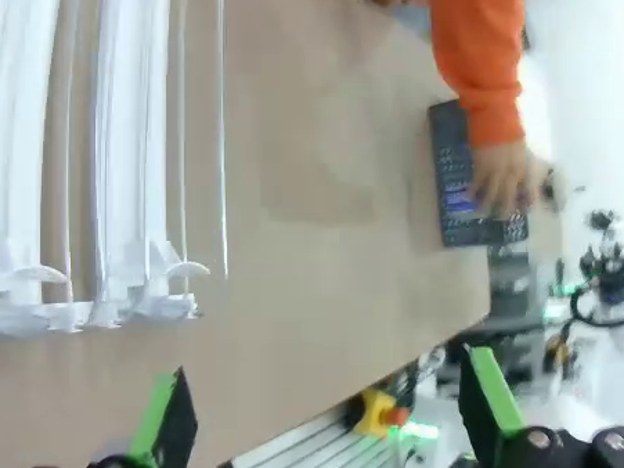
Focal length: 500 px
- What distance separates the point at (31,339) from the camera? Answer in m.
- 0.314 meters
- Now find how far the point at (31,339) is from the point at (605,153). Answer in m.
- 4.972 meters
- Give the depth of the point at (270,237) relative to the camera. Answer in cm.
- 53.5 centimeters
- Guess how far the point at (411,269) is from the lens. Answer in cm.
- 81.1 centimeters
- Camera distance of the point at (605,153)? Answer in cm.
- 418.3 centimeters
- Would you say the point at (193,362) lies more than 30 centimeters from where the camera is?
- yes
